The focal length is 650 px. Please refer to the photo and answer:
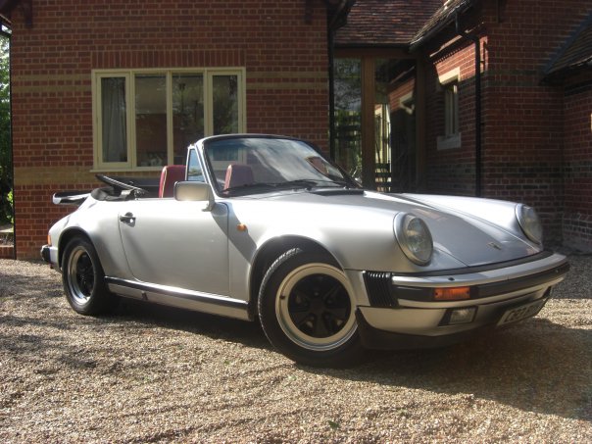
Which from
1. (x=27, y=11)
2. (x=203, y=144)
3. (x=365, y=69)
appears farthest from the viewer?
(x=365, y=69)

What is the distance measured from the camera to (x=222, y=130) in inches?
356

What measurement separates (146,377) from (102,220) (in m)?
1.79

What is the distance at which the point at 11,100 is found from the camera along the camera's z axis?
892 cm

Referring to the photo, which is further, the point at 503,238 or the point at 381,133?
the point at 381,133

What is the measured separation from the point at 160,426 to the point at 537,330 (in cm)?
284

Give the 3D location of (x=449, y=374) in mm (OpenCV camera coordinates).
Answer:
(858, 856, 3609)

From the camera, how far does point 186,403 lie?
323 centimetres

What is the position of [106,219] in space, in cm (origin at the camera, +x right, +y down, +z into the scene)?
(-148, -2, 502)

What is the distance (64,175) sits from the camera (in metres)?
8.85

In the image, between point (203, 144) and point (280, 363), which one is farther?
point (203, 144)

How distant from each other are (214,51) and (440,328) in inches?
256

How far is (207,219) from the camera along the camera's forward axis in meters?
4.20

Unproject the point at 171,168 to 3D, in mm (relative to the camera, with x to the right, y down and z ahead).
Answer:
(-988, -426, 5102)

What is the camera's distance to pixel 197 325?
16.1ft

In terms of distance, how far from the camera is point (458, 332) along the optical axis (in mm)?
3359

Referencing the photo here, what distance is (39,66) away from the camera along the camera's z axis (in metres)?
8.85

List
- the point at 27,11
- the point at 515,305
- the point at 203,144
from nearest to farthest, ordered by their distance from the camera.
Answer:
the point at 515,305 < the point at 203,144 < the point at 27,11

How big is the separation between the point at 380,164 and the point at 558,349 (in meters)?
8.81

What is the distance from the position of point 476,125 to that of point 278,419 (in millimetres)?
7711

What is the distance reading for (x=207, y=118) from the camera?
29.2 feet

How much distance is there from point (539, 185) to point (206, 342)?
6930mm

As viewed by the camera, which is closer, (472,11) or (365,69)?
(472,11)
